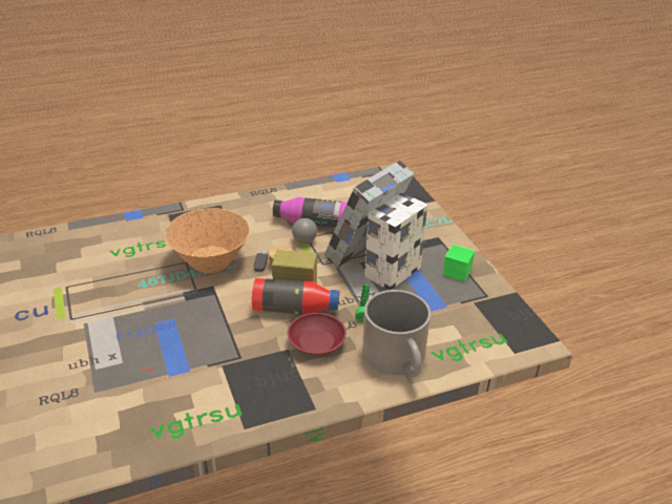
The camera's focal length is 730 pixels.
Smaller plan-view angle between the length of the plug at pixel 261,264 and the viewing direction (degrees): 4
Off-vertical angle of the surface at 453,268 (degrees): 0
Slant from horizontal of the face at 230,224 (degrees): 60
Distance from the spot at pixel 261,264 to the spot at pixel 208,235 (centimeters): 11.1
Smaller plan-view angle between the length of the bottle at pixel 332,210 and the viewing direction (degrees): 81
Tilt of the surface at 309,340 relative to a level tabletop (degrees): 0
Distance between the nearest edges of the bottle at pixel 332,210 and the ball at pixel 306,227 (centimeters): 0.8
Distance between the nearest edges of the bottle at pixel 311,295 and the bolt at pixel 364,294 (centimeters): 2.6
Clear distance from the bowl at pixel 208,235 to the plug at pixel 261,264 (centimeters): 3.1
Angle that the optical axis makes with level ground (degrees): 37
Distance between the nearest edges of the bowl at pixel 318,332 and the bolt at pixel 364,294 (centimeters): 3.1
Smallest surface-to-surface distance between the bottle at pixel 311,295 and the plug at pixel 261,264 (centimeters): 5.9
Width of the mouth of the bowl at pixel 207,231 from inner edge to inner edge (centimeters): 13.0
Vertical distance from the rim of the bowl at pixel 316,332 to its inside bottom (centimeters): 1.6
